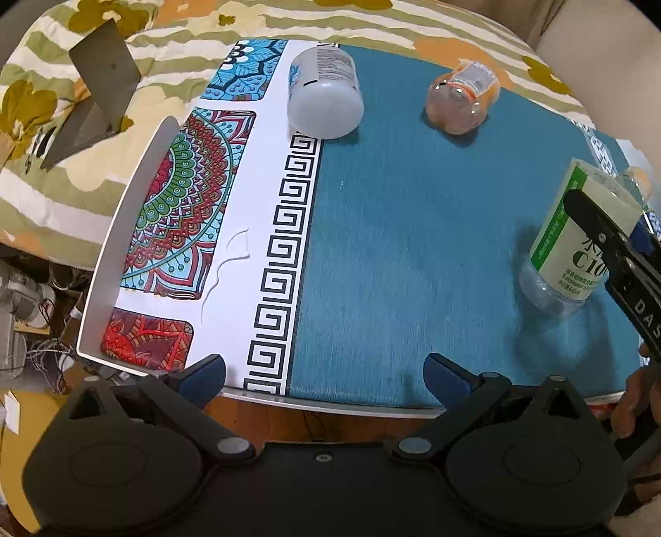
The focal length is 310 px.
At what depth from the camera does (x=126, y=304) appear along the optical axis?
0.18 m

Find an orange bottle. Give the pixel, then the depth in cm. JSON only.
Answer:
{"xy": [463, 101], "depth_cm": 21.6}

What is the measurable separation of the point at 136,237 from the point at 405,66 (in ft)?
1.15

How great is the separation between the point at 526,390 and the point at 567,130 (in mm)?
456

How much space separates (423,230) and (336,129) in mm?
108

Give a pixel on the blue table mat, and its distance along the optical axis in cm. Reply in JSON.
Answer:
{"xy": [413, 231], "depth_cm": 22.7}

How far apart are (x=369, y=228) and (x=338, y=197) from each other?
1.37 inches

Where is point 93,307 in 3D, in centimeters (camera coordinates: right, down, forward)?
(-14.8, 1.2, 15.6)

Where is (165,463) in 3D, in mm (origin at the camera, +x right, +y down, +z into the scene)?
(-33, 36, 50)

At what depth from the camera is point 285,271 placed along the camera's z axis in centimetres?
20.8

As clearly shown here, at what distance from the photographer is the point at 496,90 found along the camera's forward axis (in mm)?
236

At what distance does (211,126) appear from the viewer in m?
0.24

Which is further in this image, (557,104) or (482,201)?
(557,104)

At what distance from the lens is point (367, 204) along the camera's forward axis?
23.1 cm

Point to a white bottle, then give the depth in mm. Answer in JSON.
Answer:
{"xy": [324, 97], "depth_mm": 200}

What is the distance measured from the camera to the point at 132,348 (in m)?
0.17

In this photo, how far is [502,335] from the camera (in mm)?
208

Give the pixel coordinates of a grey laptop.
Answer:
[91,87]

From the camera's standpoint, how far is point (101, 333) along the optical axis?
0.541 feet

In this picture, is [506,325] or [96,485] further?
[506,325]
